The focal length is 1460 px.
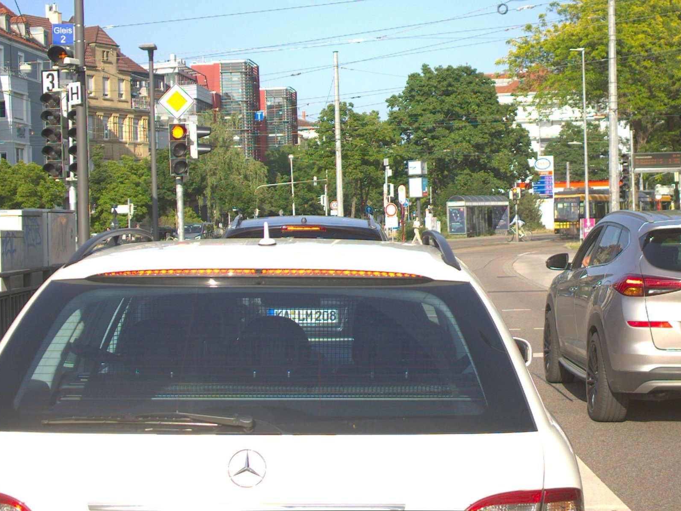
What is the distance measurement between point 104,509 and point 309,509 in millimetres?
471

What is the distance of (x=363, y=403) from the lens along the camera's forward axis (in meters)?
3.47

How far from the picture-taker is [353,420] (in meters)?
3.38

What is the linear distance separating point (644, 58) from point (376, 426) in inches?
2600

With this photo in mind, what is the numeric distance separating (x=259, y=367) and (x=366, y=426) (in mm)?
288

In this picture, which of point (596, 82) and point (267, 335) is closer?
point (267, 335)

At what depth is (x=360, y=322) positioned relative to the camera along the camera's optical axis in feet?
11.9

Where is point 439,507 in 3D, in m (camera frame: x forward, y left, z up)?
(3.33, -0.23, -0.57)

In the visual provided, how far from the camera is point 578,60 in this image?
70882 mm

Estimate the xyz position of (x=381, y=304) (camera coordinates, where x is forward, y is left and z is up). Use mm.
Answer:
(3661, -103, -123)

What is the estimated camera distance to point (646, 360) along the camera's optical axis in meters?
10.5

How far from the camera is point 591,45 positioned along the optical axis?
2708 inches

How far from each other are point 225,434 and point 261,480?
13 centimetres

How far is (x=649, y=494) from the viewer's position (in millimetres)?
8440

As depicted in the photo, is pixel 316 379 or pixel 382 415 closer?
pixel 316 379

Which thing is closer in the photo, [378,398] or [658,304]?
[378,398]

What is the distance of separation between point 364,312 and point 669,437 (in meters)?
7.40

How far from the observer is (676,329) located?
10425 millimetres

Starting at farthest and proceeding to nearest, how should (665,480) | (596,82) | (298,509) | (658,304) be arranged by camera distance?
(596,82), (658,304), (665,480), (298,509)

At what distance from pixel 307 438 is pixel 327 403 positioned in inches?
5.6

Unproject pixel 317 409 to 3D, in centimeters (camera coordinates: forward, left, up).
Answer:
(347, 5, -36)

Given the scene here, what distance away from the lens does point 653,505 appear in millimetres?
8096

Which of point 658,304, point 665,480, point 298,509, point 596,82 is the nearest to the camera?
point 298,509
